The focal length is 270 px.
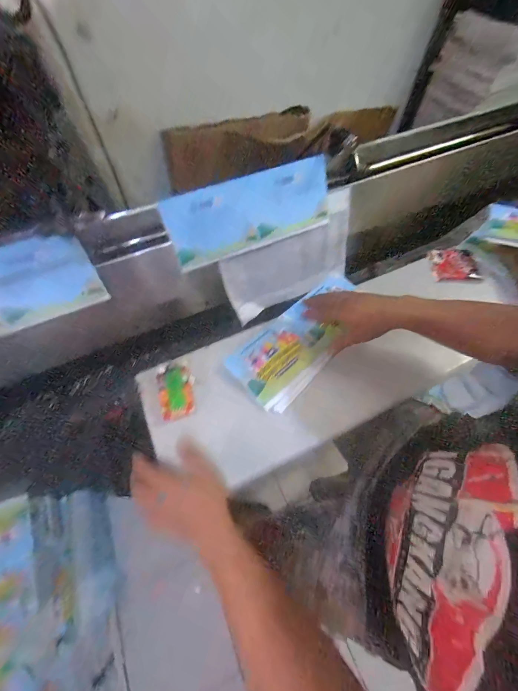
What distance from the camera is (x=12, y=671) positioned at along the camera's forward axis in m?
0.576

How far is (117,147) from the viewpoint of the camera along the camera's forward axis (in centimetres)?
84.3

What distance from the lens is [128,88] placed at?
0.739 meters

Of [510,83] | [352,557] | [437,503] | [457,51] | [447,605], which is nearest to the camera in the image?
[447,605]

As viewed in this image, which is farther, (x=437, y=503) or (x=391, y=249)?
(x=391, y=249)

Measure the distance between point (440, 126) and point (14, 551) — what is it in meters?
1.348

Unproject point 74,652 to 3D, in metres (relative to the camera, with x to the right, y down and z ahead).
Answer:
(-0.469, 0.782, 0.694)

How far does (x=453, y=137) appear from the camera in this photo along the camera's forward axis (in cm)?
60.0

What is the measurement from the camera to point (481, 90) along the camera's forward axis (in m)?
0.892

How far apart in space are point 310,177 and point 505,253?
1.476 ft

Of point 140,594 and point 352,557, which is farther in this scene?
point 140,594

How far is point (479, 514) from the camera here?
246 millimetres

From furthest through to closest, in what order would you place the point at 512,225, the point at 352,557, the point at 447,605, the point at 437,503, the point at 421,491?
the point at 512,225 > the point at 352,557 > the point at 421,491 > the point at 437,503 > the point at 447,605

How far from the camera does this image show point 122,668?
2.609ft

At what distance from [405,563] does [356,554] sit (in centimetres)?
15.9

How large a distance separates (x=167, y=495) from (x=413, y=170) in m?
0.769

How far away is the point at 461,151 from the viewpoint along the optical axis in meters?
0.604

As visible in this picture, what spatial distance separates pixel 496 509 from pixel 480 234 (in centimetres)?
61.3

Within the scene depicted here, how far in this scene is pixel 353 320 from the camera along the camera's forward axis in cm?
49.1

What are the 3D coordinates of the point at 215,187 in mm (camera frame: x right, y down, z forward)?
(-73, -263, 455)

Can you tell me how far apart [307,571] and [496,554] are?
1.069 feet

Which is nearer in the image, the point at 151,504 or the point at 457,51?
the point at 151,504

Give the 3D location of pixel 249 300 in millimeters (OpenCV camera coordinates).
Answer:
(-22, -100, 607)
